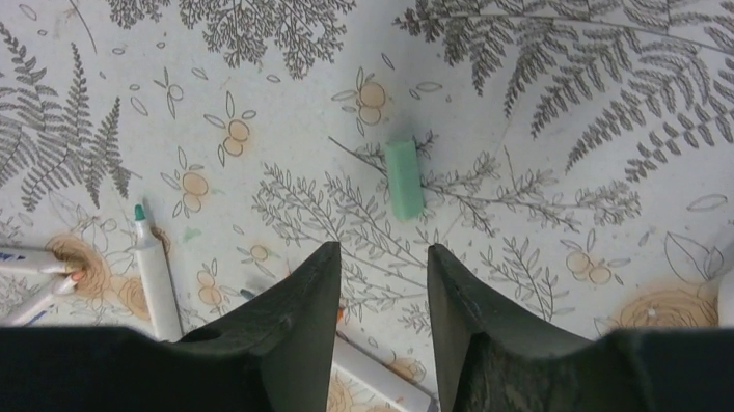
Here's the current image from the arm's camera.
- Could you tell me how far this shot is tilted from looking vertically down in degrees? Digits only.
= 27
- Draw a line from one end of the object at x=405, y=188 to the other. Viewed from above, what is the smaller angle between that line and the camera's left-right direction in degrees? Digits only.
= 81
